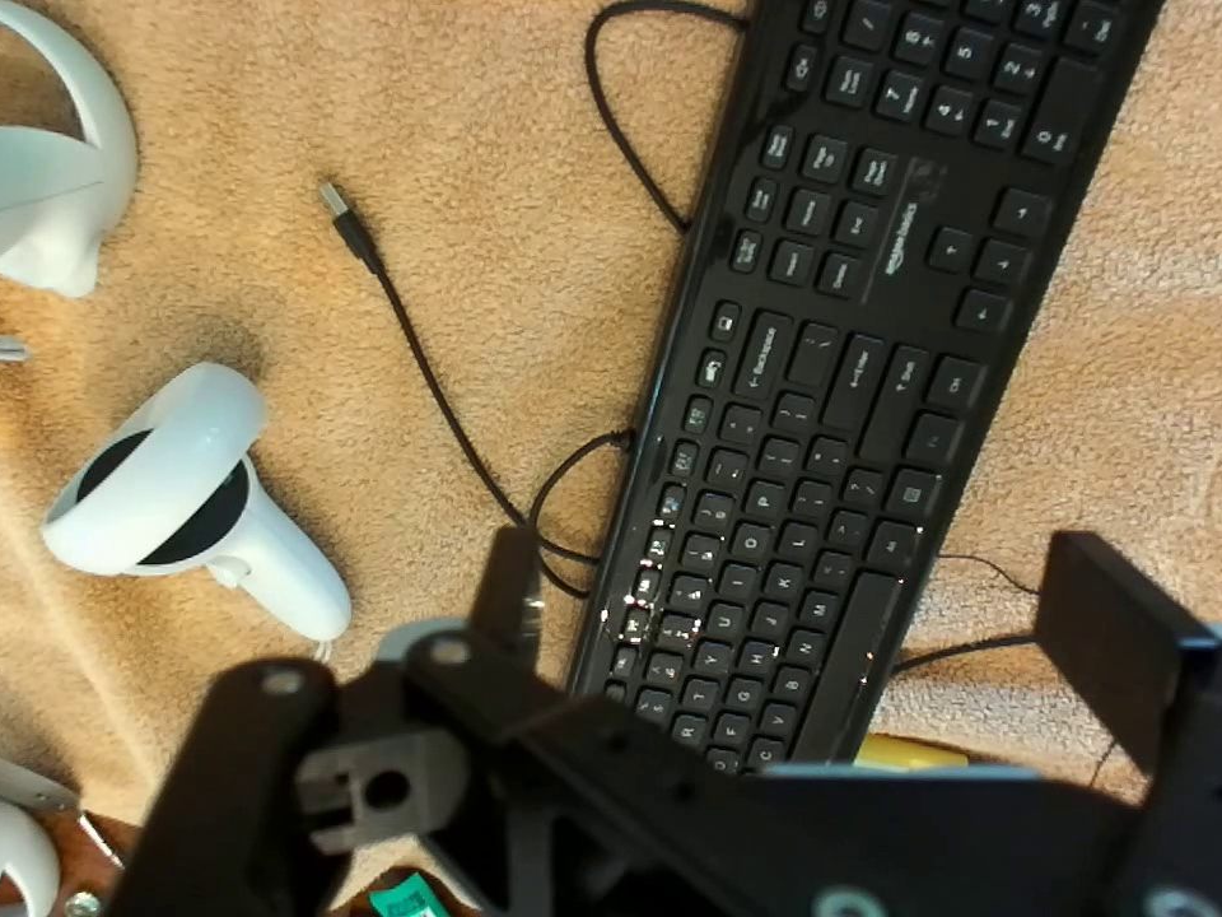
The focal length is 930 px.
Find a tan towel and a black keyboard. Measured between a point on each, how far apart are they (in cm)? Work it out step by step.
Tan towel: at (1206, 431), depth ≈ 39.2 cm
Black keyboard: at (917, 112), depth ≈ 32.9 cm
Difference in the image plane ≈ 17.9 cm
Depth difference = 39.2 - 32.9 = 6.3 cm
Distance = √(difference in the image plane² + depth difference²) = √(17.9² + 6.3²) = 19.0 cm
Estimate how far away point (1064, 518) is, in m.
0.409
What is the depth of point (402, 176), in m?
0.357
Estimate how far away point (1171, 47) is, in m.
0.335
